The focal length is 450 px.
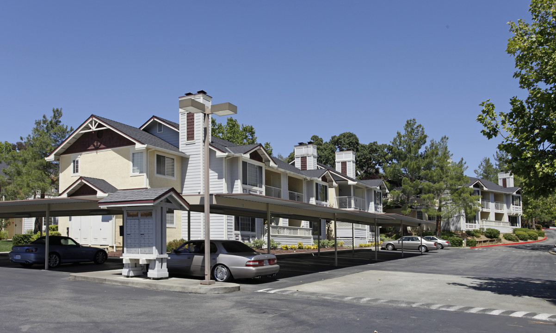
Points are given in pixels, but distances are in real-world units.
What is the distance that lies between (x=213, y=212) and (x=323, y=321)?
12.5 meters

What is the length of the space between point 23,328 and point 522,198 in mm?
84266

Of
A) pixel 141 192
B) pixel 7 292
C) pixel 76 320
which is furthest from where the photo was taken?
pixel 141 192

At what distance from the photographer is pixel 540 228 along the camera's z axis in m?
77.6

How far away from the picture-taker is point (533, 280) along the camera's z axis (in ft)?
59.0

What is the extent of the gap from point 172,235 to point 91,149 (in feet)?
24.9

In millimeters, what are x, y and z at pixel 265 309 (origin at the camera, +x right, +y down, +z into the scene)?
(-275, 3206, 10172)

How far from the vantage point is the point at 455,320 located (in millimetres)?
9320

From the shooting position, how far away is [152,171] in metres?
27.3

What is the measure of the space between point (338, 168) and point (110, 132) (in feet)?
92.5

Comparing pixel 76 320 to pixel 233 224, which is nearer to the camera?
pixel 76 320

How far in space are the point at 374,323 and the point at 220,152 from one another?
69.2ft

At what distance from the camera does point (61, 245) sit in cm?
1980

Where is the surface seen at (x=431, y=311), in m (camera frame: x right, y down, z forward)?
(3.56, 3.34, 10.51)

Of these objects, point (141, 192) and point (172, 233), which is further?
point (172, 233)

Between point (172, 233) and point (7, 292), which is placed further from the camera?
point (172, 233)

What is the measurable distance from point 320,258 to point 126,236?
16420 millimetres

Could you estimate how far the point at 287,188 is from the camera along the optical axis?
122 ft

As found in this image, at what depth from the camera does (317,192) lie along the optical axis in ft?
139

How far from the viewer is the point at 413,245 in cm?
4022

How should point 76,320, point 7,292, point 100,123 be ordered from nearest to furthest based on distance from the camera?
point 76,320
point 7,292
point 100,123

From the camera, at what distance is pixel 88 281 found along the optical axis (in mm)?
14562

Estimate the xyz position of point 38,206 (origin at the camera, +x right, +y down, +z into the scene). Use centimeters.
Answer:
(-1021, 171, 1938)
